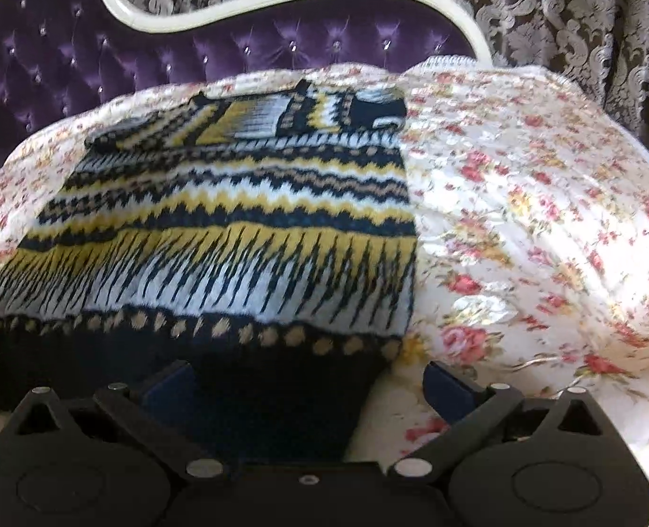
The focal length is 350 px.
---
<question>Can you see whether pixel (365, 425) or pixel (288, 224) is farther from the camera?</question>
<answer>pixel (288, 224)</answer>
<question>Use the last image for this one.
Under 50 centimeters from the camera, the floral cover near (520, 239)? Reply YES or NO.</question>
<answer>YES.</answer>
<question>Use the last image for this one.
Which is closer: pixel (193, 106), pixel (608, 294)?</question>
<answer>pixel (608, 294)</answer>
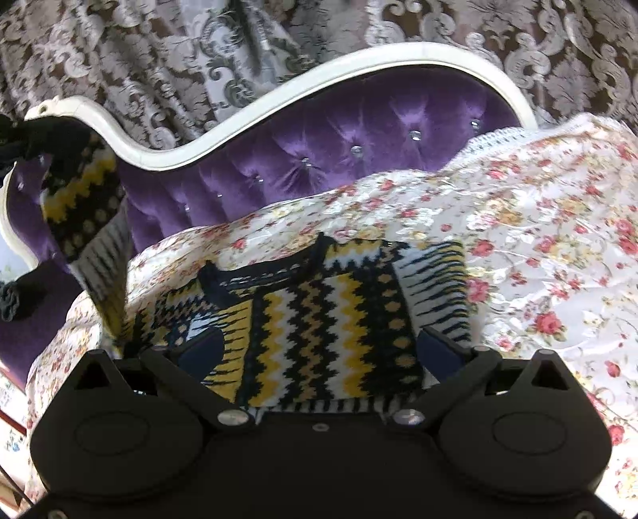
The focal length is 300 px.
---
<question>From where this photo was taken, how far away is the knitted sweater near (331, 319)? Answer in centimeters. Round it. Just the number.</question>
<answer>24</answer>
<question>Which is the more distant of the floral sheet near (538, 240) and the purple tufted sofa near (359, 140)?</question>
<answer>purple tufted sofa</answer>
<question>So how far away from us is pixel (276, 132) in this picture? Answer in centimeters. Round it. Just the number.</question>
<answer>45</answer>
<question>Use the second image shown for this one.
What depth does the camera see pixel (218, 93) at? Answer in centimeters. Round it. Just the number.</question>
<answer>44</answer>
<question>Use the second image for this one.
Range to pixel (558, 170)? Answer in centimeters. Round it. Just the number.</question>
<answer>28</answer>
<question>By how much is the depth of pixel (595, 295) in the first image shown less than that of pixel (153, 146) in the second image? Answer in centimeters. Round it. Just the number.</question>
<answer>32</answer>
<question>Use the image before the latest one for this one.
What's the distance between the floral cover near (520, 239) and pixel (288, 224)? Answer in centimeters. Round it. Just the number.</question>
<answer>18</answer>
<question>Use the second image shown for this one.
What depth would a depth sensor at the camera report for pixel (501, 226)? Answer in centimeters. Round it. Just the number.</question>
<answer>26</answer>
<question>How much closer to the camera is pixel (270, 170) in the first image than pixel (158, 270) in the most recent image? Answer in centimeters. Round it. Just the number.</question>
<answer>18</answer>
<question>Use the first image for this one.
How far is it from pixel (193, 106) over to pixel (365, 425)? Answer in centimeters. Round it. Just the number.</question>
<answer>51</answer>
